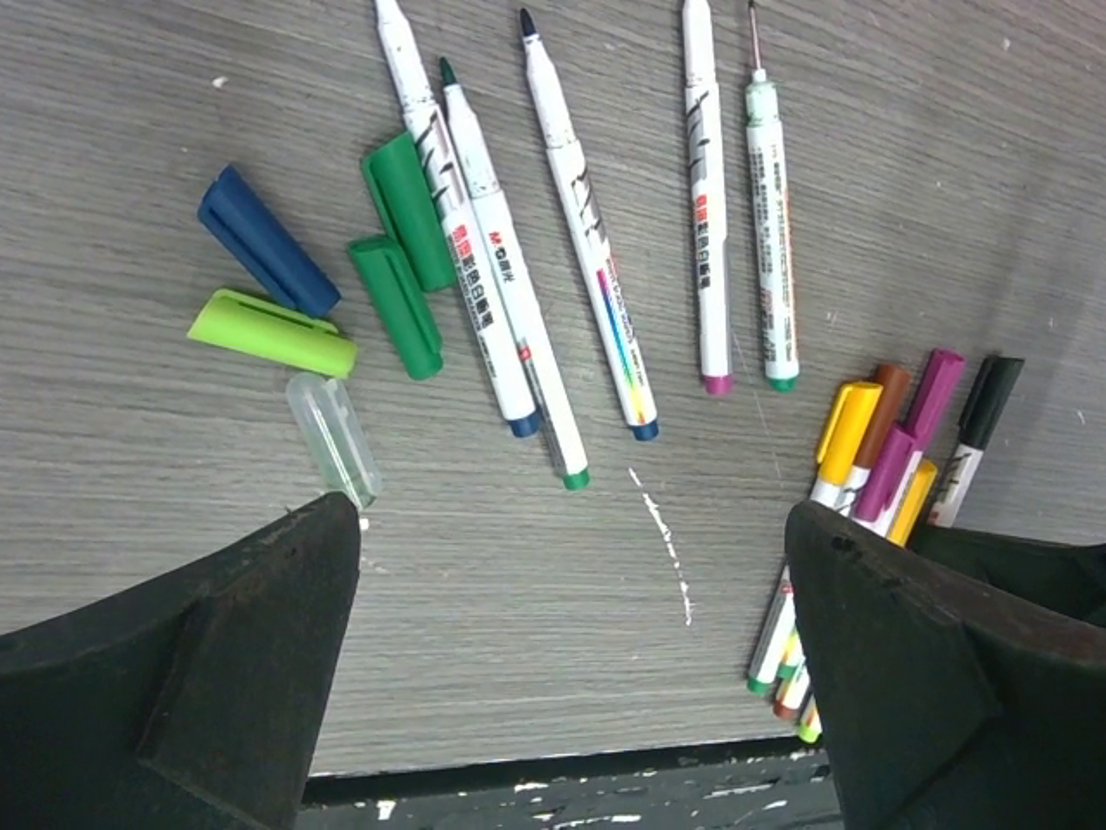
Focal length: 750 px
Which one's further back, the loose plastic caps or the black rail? black rail
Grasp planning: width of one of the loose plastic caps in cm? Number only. 1.5
